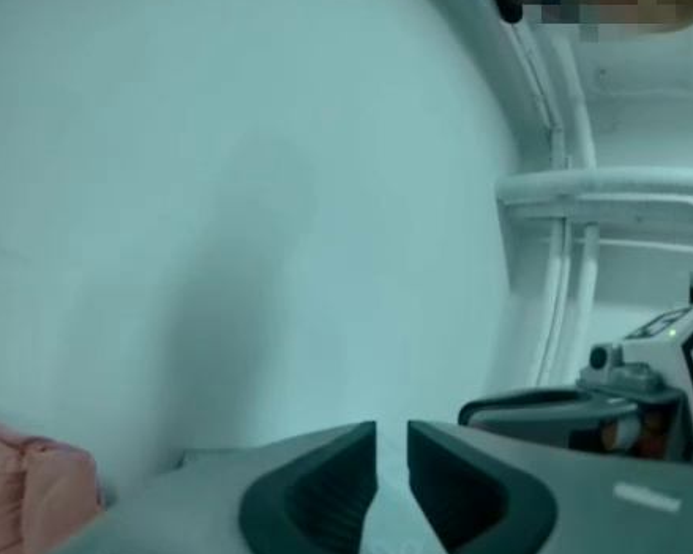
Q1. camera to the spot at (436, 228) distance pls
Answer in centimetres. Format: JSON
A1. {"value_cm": 95.0}

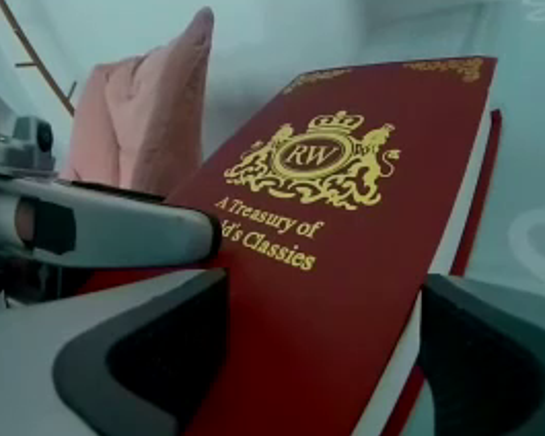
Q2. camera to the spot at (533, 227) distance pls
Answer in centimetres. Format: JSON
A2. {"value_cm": 18.0}

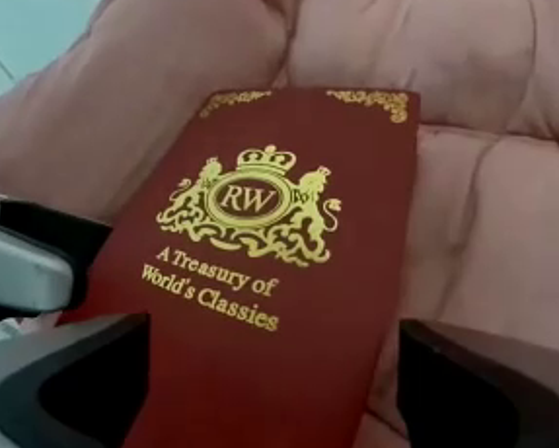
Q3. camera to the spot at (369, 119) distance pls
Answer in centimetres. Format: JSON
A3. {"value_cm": 17.8}

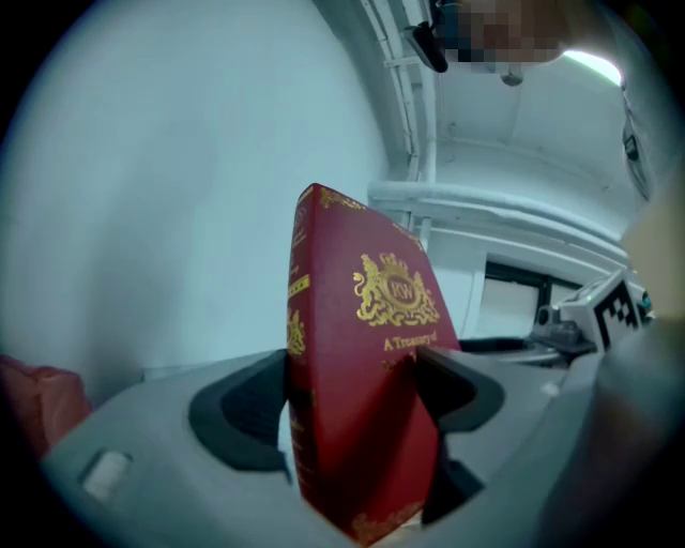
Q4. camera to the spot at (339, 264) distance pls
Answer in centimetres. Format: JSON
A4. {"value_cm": 9.9}

